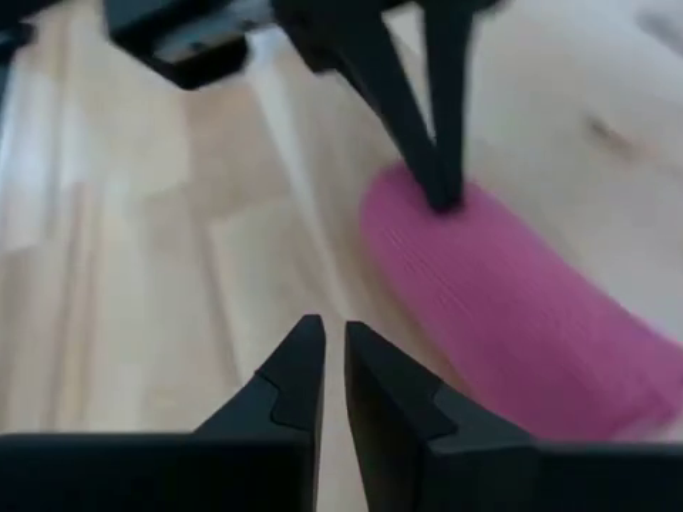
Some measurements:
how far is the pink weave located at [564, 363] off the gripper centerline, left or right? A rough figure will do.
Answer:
right by 0.06 metres
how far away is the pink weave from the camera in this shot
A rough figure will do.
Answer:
0.11 metres
